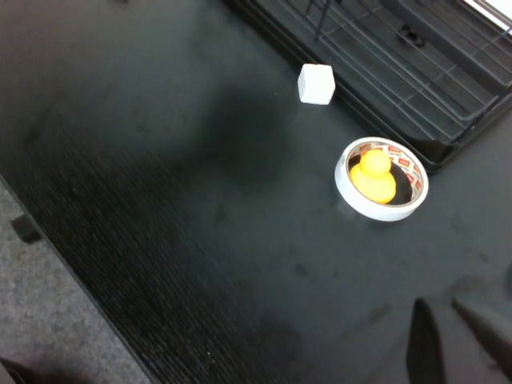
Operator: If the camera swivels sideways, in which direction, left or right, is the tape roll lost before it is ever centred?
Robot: left
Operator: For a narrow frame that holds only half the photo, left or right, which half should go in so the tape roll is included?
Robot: right
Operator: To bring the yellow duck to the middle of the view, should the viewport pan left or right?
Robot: right
